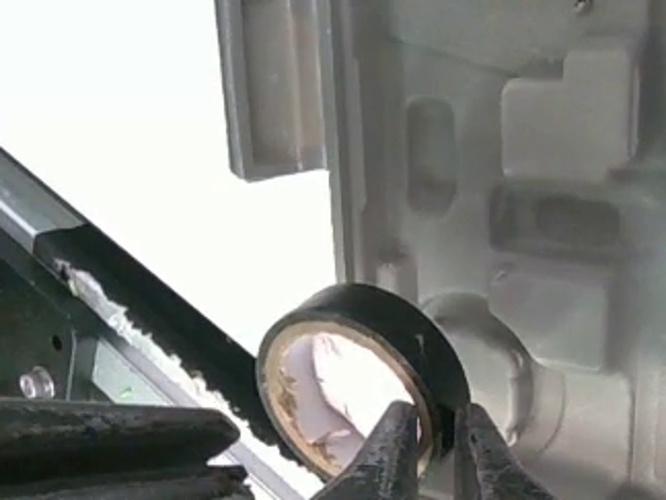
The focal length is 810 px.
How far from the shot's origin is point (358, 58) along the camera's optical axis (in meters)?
0.184

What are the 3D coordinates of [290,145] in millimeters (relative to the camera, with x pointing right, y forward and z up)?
(-9, 185, 23)

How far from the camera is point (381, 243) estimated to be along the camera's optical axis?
0.194m

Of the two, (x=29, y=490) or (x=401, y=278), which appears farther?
(x=401, y=278)

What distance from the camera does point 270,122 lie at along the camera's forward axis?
18.3cm

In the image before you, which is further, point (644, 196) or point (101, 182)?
point (101, 182)

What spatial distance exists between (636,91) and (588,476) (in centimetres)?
8.6

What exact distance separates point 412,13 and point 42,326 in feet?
0.655

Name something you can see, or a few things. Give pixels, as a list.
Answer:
- black ring (379, 324)

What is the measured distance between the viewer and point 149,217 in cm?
27.2

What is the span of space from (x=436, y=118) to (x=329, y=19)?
31mm

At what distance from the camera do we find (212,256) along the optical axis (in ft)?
0.839

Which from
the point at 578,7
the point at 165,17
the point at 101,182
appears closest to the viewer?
the point at 578,7

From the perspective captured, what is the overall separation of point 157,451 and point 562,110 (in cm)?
9.6

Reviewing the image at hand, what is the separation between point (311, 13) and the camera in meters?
0.181

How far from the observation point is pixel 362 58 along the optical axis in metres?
0.184

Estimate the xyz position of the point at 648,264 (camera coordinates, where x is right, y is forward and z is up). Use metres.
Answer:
(0.065, 0.160, -0.003)

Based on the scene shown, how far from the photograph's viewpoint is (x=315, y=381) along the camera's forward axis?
16.2 centimetres
